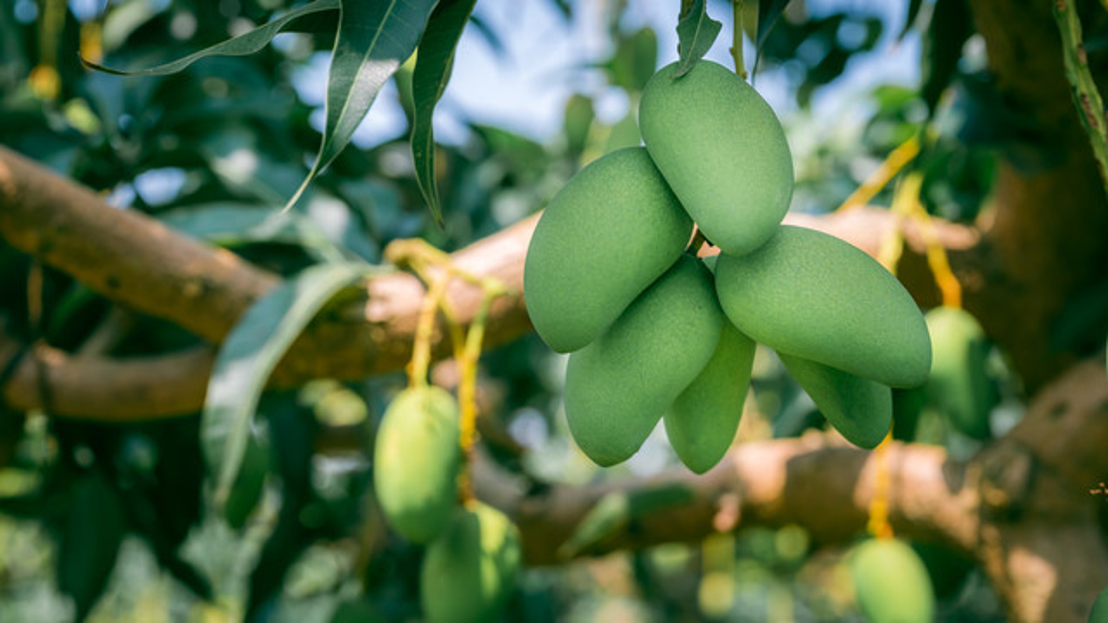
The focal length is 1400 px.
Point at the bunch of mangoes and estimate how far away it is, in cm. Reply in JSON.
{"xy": [700, 307], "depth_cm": 64.2}
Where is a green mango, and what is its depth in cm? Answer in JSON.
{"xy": [826, 307], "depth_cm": 61.9}
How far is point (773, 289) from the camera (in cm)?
62.3
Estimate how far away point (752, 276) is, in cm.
62.9
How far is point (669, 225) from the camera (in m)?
0.638
